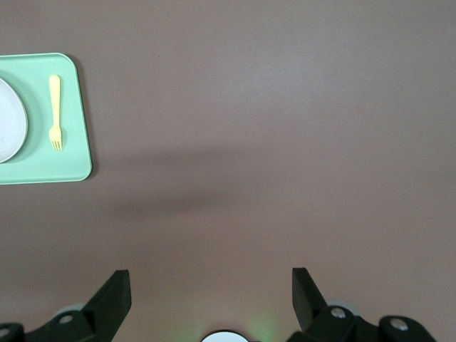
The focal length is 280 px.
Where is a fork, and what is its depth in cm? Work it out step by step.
Position in the image: (55, 112)
Edge pixels: (54, 74), (56, 149)
Span in pixels = √((56 - 54)² + (149 - 74)²) = 75 px
True span ≈ 15.7 cm
Distance = focal length × true span / span in pixels = 280 × 15.7 / 75 = 58.6 cm
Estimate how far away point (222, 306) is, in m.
0.681
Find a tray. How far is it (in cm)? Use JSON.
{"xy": [43, 153], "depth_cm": 60.1}
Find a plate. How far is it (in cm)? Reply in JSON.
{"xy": [8, 121], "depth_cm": 58.5}
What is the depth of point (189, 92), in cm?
56.3
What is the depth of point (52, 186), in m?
0.621
